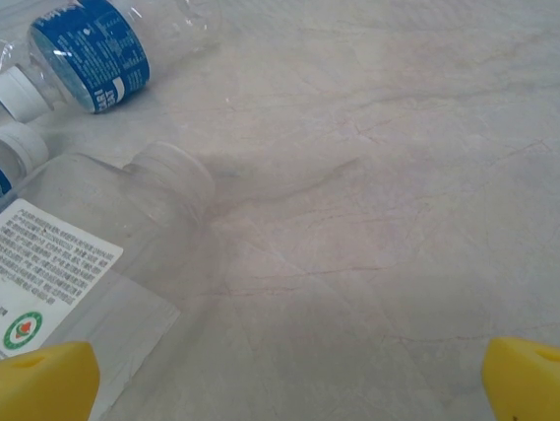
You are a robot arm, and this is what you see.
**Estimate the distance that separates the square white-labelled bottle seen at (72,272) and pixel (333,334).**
I'd say 4.0 in.

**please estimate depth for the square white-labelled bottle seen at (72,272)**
5.2 in, roughly.

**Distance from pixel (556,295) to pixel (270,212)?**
That's roughly 5.2 in.

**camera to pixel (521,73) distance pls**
About 9.8 in from the camera.

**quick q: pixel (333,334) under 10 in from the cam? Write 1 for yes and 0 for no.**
1

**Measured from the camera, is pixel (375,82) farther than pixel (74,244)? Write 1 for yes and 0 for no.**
1

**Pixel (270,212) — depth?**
That's 8.0 in.

